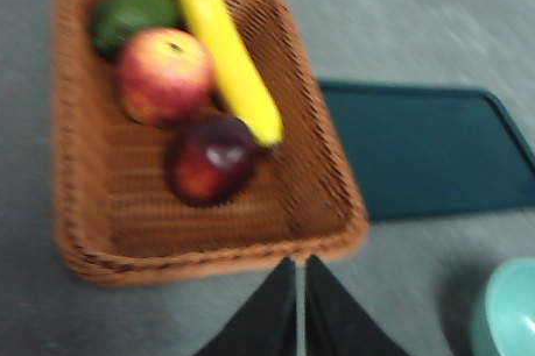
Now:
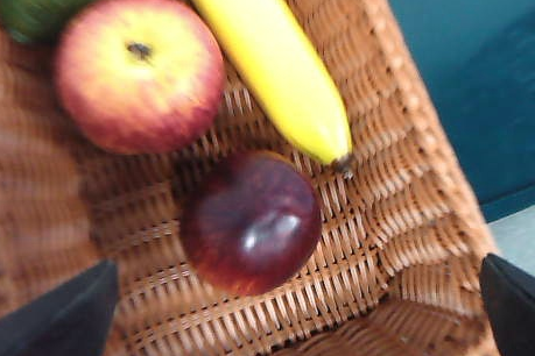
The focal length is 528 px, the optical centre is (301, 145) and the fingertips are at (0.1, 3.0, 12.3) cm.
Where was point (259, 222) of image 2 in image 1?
[220, 145]
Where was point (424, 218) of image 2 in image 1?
[320, 181]
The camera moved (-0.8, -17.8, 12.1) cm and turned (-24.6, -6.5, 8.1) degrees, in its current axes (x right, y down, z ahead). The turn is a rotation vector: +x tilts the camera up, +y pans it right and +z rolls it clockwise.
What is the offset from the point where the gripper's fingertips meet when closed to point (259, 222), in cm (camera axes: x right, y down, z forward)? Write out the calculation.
Same point in image 1: (220, 145)
Lens distortion: small
Without the rotation = (220, 145) rotated by (24.6, 6.5, -8.1) degrees = (260, -86)
Shift in y = -86 - 222 = -308 px
Pixels from centre = -86 - 145 = -231 px
Depth = (focal length * move down - pixels from centre * move ahead) / shift = (528 * (-17.8) - (-231) * 12.1) / (-308) = (-9398.4 - (-2795.1)) / (-308) = -6603.3 / (-308) = 21.4 cm
Right of the camera = (x - centre x) * depth / focal length = (259 - 301) * 21.4 / 528 = -1.7 cm
Down from the camera = (y - centre y) * depth / focal length = (222 - 145) * 21.4 / 528 = 3.1 cm
Offset = (right, down, depth) - fingertips = (-1.7, 3.1, 21.4) - (0.1, 3.0, 12.3) = (-1.8, 0.1, 9.1) cm
If I closed now, would that point be between the fingertips? no
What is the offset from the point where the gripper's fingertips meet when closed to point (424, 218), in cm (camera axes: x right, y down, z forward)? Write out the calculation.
Same point in image 1: (320, 181)
Lens distortion: small
Without the rotation = (320, 181) rotated by (24.6, 6.5, -8.1) degrees = (373, -63)
Shift in y = -63 - 218 = -281 px
Pixels from centre = -63 - 145 = -208 px
Depth = (focal length * move down - pixels from centre * move ahead) / shift = (528 * (-17.8) - (-208) * 12.1) / (-281) = (-9398.4 - (-2516.8)) / (-281) = -6881.6 / (-281) = 24.5 cm
Right of the camera = (x - centre x) * depth / focal length = (424 - 301) * 24.5 / 528 = 5.7 cm
Down from the camera = (y - centre y) * depth / focal length = (218 - 145) * 24.5 / 528 = 3.4 cm
Offset = (right, down, depth) - fingertips = (5.7, 3.4, 24.5) - (0.1, 3.0, 12.3) = (5.6, 0.4, 12.2) cm
If I closed now, would that point be between the fingertips? no
